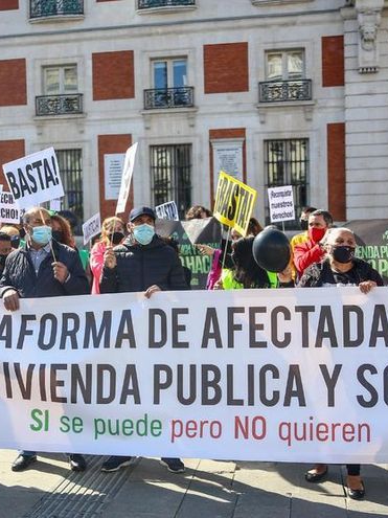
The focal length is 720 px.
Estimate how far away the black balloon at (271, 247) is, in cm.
510.9
